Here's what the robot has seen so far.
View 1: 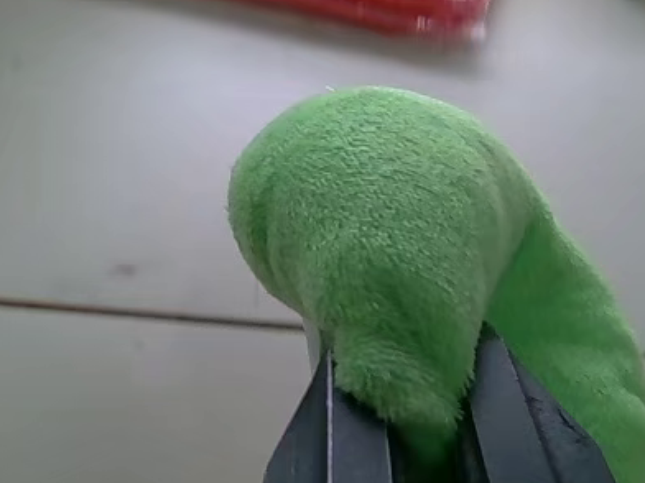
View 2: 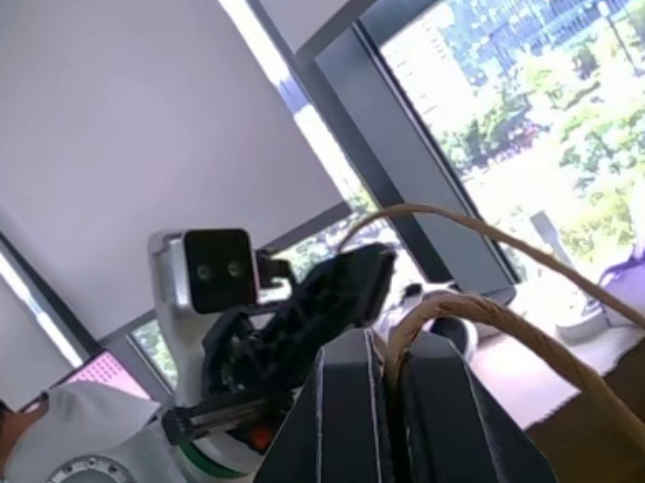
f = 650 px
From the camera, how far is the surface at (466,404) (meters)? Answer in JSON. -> {"answer_m": 0.074}
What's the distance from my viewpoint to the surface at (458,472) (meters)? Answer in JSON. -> {"answer_m": 0.065}
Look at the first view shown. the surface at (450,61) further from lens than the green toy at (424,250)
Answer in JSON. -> {"answer": true}
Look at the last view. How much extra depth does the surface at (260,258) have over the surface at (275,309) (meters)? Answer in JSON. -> {"answer_m": 0.045}
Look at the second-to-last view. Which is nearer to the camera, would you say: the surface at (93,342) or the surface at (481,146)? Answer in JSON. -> {"answer": "surface at (481,146)"}
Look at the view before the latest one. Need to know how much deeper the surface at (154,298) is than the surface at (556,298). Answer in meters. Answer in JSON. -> {"answer_m": 0.079}
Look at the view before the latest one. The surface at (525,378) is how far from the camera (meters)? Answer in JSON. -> {"answer_m": 0.073}
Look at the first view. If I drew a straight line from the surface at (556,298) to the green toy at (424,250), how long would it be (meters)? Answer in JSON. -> {"answer_m": 0.042}
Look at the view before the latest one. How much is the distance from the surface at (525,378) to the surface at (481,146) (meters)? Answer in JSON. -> {"answer_m": 0.035}
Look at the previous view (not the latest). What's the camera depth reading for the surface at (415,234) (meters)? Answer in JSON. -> {"answer_m": 0.075}
